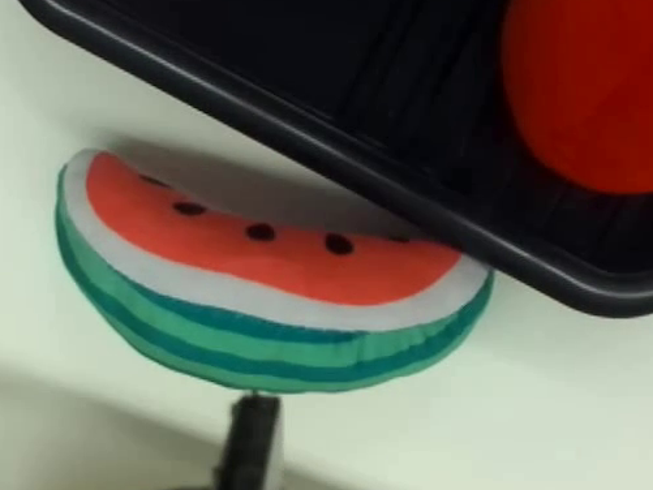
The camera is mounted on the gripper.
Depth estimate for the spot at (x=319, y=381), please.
About 26.2cm.
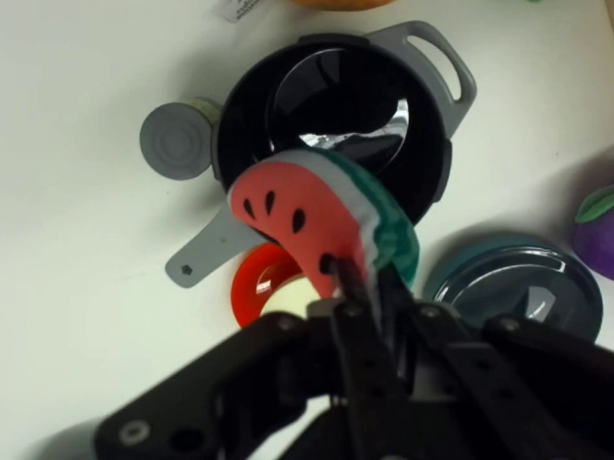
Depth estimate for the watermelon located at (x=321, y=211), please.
About 17.1cm.
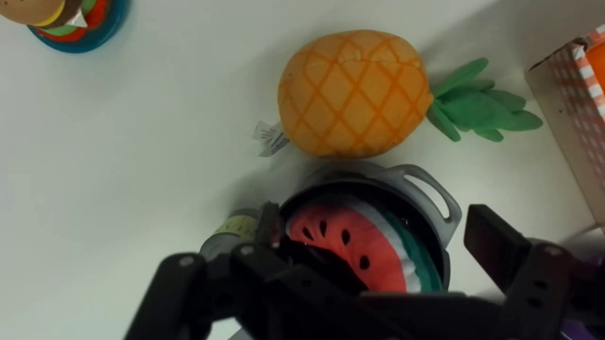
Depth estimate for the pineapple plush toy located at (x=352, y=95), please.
About 20.1cm.
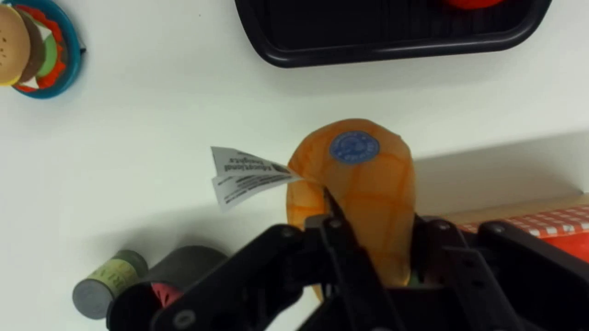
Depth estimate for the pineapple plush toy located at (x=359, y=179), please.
About 14.5cm.
